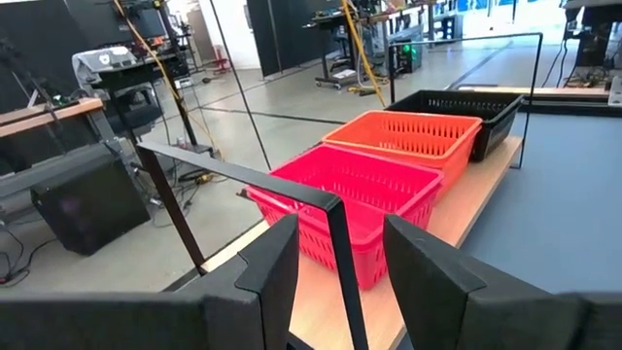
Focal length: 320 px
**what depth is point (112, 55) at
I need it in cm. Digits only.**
240.4

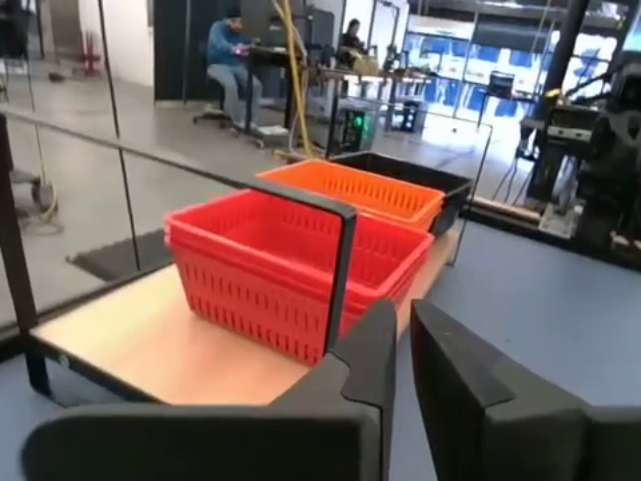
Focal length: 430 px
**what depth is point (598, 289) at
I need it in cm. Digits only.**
54.0

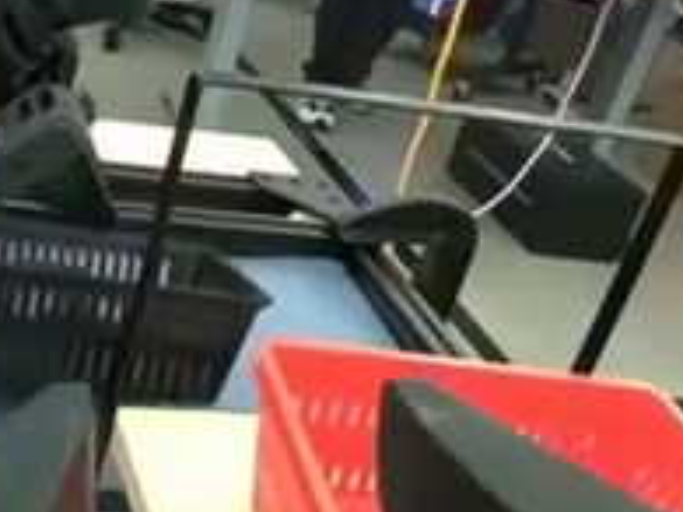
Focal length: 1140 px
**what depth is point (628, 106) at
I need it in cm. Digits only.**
334.3

